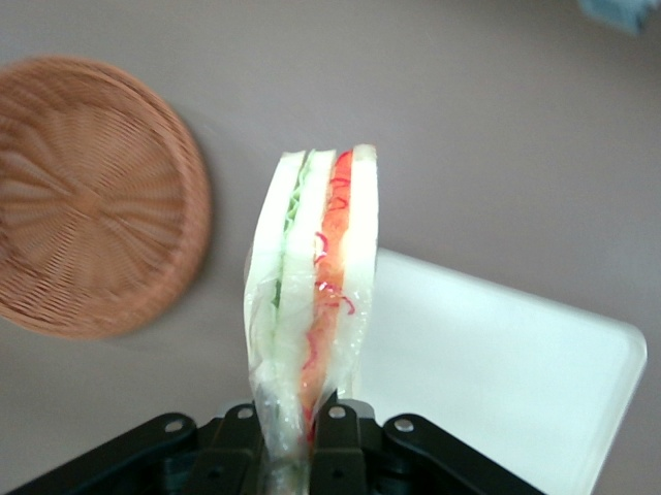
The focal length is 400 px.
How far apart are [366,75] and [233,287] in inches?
11.47

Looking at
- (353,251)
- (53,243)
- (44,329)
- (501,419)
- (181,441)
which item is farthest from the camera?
(501,419)

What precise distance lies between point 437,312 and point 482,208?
0.136m

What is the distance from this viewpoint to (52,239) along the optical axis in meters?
0.459

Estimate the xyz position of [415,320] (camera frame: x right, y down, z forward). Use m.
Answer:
(0.100, 0.082, 0.488)

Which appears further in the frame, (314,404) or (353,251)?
(353,251)

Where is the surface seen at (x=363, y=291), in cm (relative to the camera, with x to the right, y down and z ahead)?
(1.0, 1.3, 13.8)

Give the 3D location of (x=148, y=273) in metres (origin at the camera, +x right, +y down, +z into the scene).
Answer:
(-0.214, 0.024, 0.462)

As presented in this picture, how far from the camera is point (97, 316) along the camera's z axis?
1.450 feet

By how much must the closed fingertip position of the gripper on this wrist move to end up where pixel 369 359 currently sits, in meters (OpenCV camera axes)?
(0.056, 0.079, 0.330)

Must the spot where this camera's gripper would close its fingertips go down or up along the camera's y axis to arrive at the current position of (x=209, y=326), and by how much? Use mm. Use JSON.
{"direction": "down", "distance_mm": 37}

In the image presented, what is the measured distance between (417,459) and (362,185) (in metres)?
0.100

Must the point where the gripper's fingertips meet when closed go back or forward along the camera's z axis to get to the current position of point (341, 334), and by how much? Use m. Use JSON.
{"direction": "back", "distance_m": 0.032}

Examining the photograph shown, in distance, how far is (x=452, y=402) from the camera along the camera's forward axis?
50.1 cm

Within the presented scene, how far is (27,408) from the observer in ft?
1.628

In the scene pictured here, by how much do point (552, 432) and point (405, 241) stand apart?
1.019ft

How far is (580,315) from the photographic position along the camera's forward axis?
490 mm

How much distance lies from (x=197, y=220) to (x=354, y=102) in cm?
22.1

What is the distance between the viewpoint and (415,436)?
0.103m

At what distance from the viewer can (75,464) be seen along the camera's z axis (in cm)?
9.5

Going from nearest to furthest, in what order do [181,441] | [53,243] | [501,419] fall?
[181,441] → [53,243] → [501,419]

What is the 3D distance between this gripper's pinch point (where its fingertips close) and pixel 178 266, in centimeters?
31.0

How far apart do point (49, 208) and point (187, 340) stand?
0.719 feet

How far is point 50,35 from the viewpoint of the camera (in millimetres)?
447

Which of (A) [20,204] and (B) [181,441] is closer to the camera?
(B) [181,441]

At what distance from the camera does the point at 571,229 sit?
47.9 centimetres
